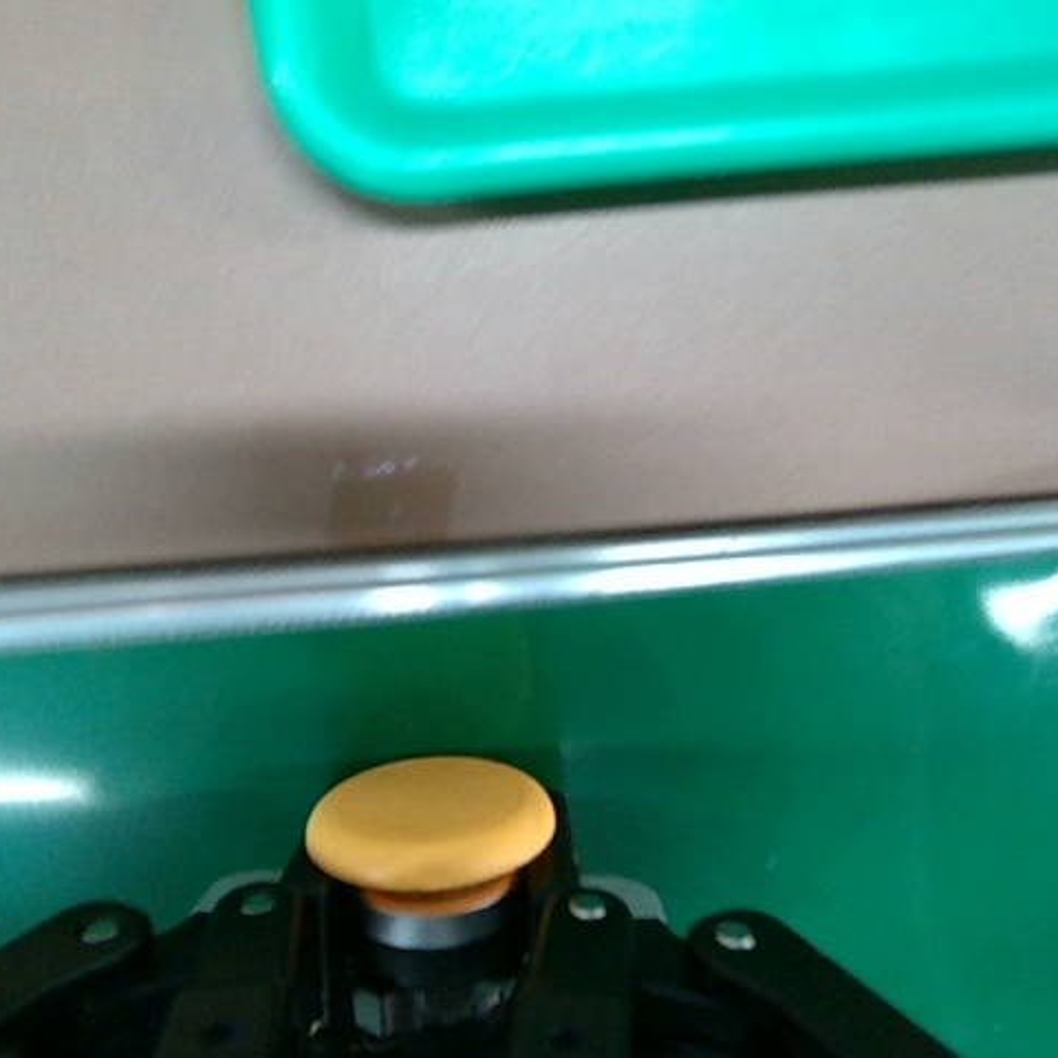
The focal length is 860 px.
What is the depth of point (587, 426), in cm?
20.8
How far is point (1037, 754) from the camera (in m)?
0.154
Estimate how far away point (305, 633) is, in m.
0.143
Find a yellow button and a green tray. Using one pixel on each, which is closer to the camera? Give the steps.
Yellow button: pixel (428, 825), depth ~ 12.9 cm
Green tray: pixel (424, 100), depth ~ 18.6 cm
Comparison: 12.9 < 18.6
Answer: yellow button
